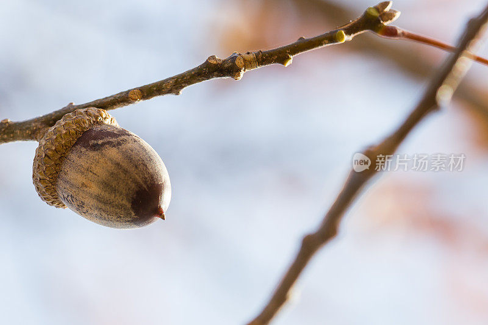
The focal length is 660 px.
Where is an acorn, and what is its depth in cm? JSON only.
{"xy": [100, 171], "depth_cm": 10.3}
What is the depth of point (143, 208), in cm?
10.3
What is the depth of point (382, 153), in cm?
7.5
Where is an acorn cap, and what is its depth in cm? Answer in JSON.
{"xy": [61, 147], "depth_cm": 10.9}
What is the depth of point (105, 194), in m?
0.10
